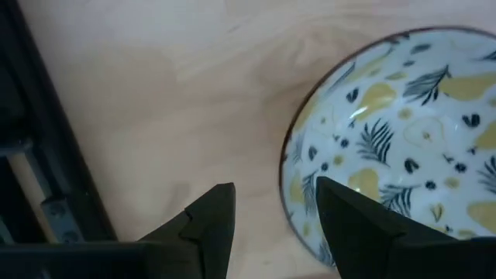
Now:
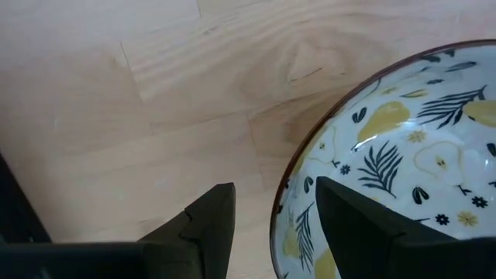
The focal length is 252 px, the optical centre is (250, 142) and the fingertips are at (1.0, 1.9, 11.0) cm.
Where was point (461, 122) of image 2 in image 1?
[439, 99]
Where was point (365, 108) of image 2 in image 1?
[357, 89]
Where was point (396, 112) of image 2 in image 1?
[385, 93]
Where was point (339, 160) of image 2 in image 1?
[338, 134]
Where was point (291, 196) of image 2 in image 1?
[296, 158]
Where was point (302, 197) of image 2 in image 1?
[307, 163]
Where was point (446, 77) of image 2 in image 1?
[414, 58]
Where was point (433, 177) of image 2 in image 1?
[421, 148]
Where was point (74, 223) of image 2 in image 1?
[118, 183]
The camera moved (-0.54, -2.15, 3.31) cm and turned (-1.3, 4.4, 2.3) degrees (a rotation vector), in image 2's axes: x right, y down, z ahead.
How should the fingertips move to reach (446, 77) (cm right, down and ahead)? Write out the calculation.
Same point in image 1: (414, 58)
Lens distortion: small
With the camera's turn undone = (414, 58) rotated by (1.3, -4.4, -2.3) degrees = (385, 50)
Shift in x = 385 - 446 = -61 px
Pixels from centre = 385 - 250 = 135 px
Depth = (focal length · move right - pixels from centre · move ahead) / shift = (252 · (-0.54) - 135 · 3.31) / (-61) = (-136.08 - 446.85) / (-61) = -582.93 / (-61) = 9.6 cm
Right of the camera = (x - centre x) · depth / focal length = (446 - 250) · 9.6 / 252 = 7.5 cm
Down from the camera = (y - centre y) · depth / focal length = (77 - 142) · 9.6 / 252 = -2.5 cm
From the fingertips = (right, down, depth) - fingertips = (7.5, -2.5, 9.6) - (1.0, 1.9, 11.0) = (6.5, -4.4, -1.4) cm
Is that point where the fingertips would close? no
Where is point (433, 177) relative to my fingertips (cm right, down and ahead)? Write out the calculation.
Same point in image 1: (421, 148)
Lens distortion: small
With the camera's turn undone = (421, 148) rotated by (1.3, -4.4, -2.3) degrees = (394, 136)
Shift in y = 136 - 177 = -41 px
Pixels from centre = 136 - 142 = -6 px
Depth = (focal length · move down - pixels from centre · move ahead) / shift = (252 · (-2.15) - (-6) · 3.31) / (-41) = (-541.8 - (-19.86)) / (-41) = -521.94 / (-41) = 12.7 cm
Right of the camera ≈ 9.4 cm
Down from the camera ≈ 1.8 cm
From the fingertips = (right, down, depth) - fingertips = (9.4, 1.8, 12.7) - (1.0, 1.9, 11.0) = (8.4, -0.1, 1.7) cm
Is that point where the fingertips would close? no
